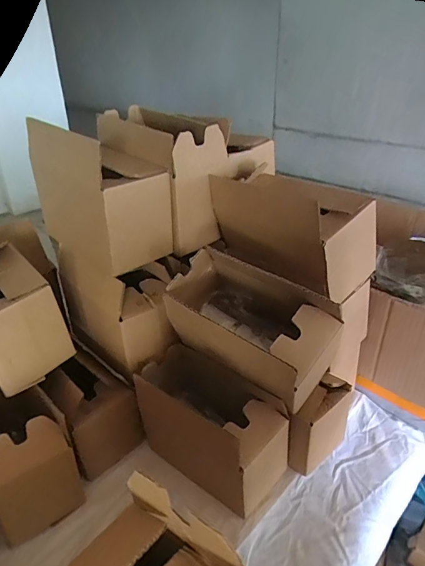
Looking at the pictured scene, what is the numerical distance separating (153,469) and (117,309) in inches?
9.73

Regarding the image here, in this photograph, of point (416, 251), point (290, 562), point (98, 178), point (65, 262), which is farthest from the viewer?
point (416, 251)

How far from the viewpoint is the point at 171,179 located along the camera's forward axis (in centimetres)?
47.8

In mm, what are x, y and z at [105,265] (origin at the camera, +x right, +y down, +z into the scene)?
(-131, -22, 490)

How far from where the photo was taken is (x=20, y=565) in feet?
1.535

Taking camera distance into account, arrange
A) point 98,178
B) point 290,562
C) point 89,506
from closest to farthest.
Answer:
point 98,178 < point 290,562 < point 89,506

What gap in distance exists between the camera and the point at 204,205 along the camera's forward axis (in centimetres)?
53.9

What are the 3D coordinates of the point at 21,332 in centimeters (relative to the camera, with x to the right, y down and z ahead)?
(-22.4, 5.8, 46.8)

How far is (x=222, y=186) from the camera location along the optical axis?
0.501 metres

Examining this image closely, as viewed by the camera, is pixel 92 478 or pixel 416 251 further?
pixel 416 251

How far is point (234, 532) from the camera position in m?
0.497

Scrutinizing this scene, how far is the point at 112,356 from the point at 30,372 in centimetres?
11.1

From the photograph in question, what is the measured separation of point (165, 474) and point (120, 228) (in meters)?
0.353

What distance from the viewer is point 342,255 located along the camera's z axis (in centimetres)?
48.6

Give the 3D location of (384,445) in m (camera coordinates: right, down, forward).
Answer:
(0.263, 0.249, 0.610)

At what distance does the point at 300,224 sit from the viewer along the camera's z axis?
437 mm

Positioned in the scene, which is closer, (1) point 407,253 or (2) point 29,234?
(2) point 29,234

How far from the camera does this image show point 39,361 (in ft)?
1.632

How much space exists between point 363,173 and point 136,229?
932 mm

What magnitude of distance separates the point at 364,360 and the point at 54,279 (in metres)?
0.517

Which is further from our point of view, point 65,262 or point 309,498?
point 65,262

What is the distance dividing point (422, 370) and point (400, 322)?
8.4cm

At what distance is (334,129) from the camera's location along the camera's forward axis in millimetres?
1063
